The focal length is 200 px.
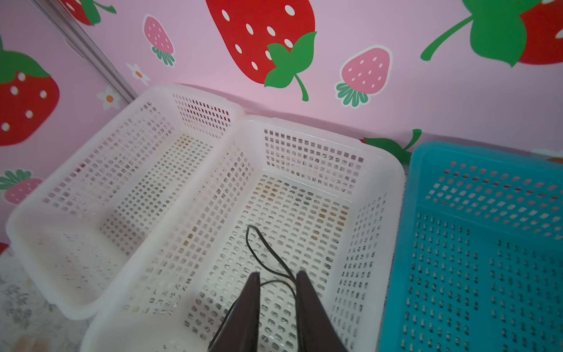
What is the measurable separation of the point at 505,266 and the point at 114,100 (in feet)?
2.98

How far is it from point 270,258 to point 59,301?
259 millimetres

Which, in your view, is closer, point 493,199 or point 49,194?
point 493,199

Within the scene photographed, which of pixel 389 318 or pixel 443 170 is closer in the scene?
pixel 389 318

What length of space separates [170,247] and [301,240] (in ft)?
0.62

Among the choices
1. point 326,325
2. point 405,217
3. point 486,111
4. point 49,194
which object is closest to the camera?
point 326,325

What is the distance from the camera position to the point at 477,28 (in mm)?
207

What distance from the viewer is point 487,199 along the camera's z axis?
267 millimetres

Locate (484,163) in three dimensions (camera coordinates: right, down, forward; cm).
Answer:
(25.3, -0.9, 24.2)

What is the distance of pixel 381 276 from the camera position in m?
0.19

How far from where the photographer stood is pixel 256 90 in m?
0.40

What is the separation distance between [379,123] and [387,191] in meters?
0.14

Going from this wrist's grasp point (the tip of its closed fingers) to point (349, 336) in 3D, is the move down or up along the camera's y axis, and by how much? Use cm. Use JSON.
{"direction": "down", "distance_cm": 10.2}

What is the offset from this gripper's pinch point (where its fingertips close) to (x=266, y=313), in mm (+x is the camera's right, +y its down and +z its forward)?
(-15, 135, 180)

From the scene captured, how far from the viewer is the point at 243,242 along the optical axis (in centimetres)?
32.9

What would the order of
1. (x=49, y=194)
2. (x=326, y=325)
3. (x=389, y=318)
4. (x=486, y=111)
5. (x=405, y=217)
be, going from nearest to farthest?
(x=326, y=325), (x=389, y=318), (x=405, y=217), (x=486, y=111), (x=49, y=194)

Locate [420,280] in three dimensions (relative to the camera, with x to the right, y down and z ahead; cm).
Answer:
(19.6, 14.1, 27.2)

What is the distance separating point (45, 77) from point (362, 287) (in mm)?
738

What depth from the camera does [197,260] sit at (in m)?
0.30

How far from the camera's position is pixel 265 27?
0.30 m

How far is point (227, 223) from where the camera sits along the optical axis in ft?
1.12

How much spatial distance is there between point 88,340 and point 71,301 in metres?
0.06

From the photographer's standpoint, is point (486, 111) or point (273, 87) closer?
point (486, 111)

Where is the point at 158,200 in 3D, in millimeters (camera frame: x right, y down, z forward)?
(-246, 57, 405)

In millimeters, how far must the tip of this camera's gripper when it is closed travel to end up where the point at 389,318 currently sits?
149

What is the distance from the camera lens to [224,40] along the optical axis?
34.2 centimetres

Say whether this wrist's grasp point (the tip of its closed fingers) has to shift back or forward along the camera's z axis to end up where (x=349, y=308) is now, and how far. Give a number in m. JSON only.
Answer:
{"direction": "forward", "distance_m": 0.122}
